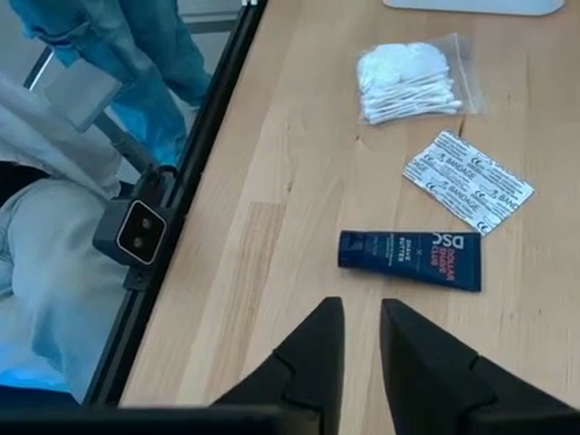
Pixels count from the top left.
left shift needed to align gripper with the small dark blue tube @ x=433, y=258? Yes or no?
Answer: no
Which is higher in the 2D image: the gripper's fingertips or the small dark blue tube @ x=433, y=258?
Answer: The small dark blue tube @ x=433, y=258 is higher in the 2D image.
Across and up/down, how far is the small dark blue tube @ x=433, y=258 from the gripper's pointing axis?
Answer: The in-plane displacement from the gripper axis to the small dark blue tube @ x=433, y=258 amounts to 67 mm to the right and 66 mm down.
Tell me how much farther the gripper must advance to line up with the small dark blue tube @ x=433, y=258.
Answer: Along the tool axis, the small dark blue tube @ x=433, y=258 sits beyond the tool tip by 198 mm.
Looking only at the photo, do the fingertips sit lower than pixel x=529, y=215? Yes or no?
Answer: Yes.
